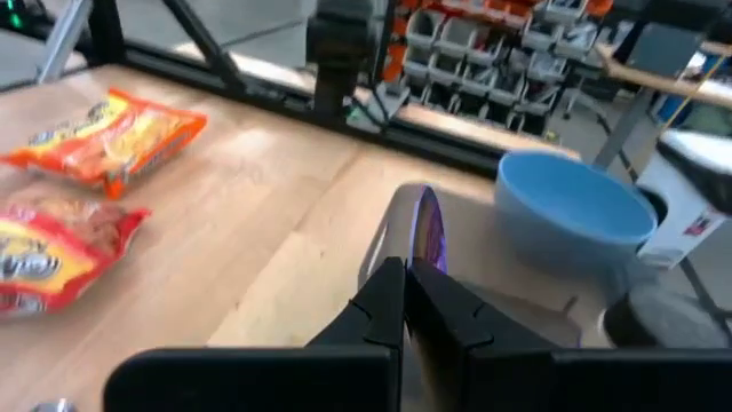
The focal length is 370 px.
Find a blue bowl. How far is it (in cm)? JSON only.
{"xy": [547, 184], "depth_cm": 40.8}
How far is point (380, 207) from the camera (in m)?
0.401
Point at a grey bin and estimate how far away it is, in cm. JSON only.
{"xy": [426, 21], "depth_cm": 192.9}
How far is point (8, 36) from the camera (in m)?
0.585
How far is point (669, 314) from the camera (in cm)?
17.8
